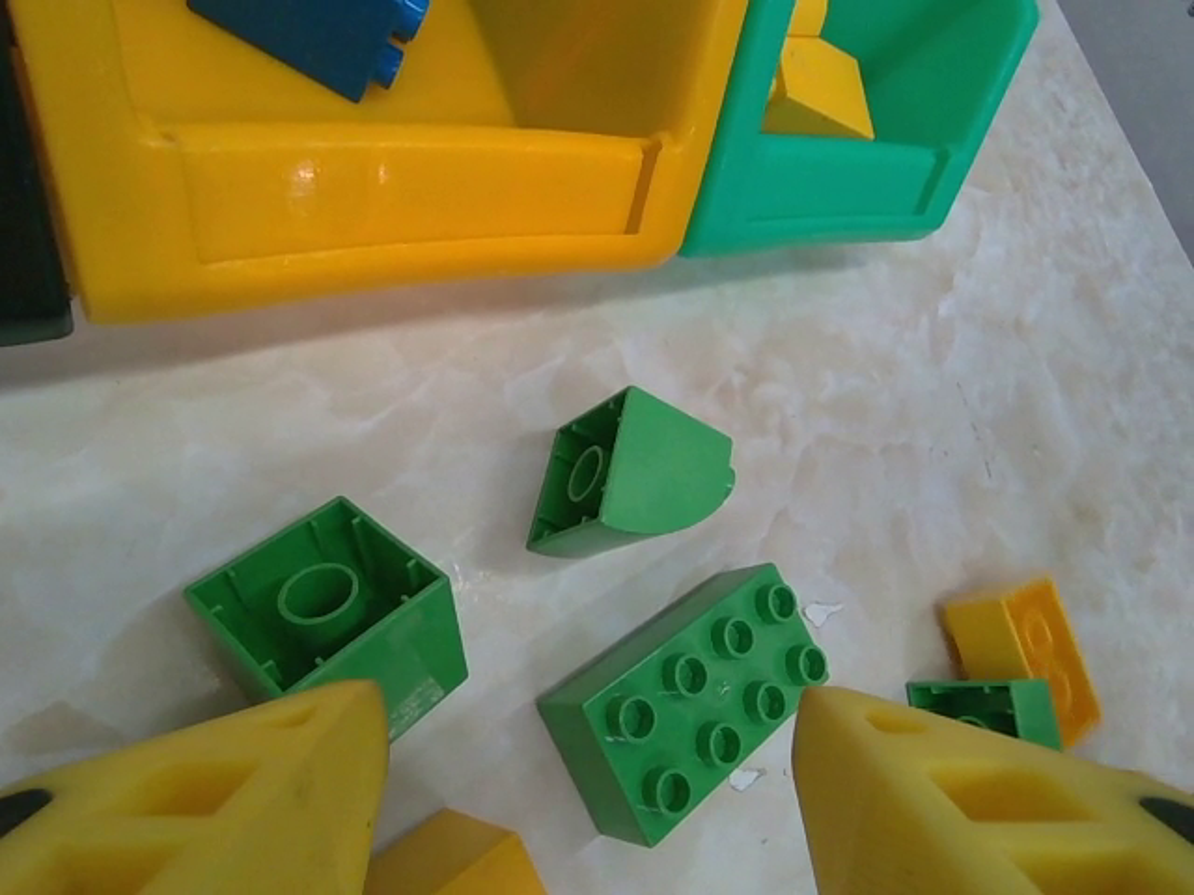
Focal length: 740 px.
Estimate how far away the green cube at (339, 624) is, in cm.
13.0
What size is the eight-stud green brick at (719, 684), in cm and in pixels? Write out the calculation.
Actual size ≈ 6.5 cm
Opposite edges: (577, 785), (802, 626)
Size in pixels = sqrt((802 - 577)^2 + (785 - 626)^2) = 276 px
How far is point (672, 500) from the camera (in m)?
0.15
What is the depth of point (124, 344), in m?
0.13
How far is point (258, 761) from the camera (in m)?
0.07
